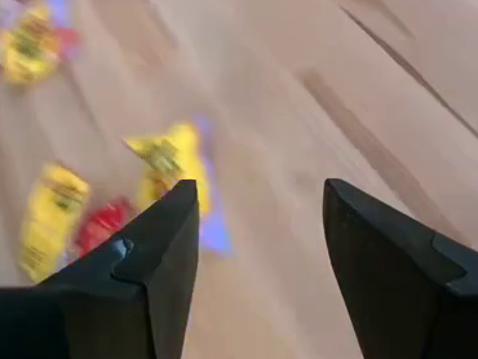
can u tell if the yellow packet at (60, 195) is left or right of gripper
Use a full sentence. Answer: In the photo, the yellow packet at (60, 195) is found to the left of the gripper.
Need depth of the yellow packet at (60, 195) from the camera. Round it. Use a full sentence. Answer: Measured from the camera, the yellow packet at (60, 195) is 29cm away.
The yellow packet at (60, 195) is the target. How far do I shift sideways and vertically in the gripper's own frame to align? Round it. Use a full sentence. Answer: In the end effector's frame, pointing the fingers straight at the yellow packet at (60, 195) calls for a shift of 13cm left and 9cm down.
